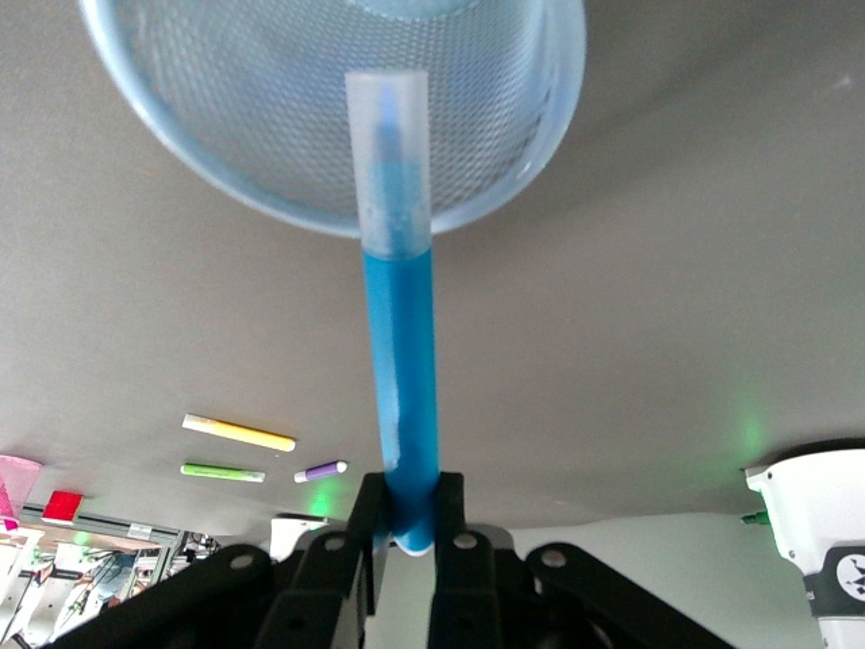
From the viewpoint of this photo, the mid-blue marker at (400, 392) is 0.13 metres away.
